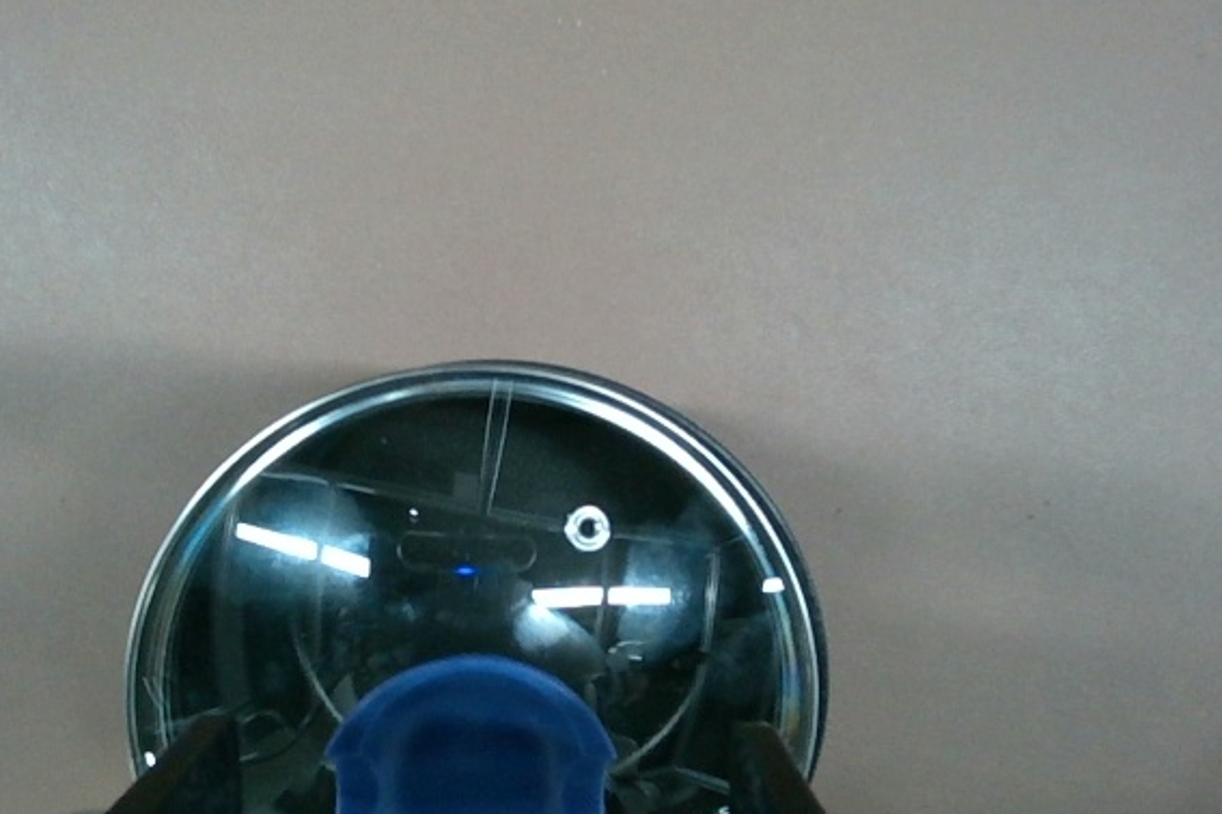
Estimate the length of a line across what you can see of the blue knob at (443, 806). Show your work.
Actual span ≈ 5.3 cm
Edges: (335, 806), (604, 806)
Apparent span = 604 - 335 = 269 px
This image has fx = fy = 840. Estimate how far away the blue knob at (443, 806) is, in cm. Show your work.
Distance = focal length × actual span / apparent span = 840 × 5.3 / 269 = 16.6 cm
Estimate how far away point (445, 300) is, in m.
0.28
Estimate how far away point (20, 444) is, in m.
0.28
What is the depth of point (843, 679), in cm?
29.4
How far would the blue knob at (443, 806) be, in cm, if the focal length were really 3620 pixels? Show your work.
Distance = focal length × actual span / apparent span = 3620 × 5.3 / 269 = 71.3 cm
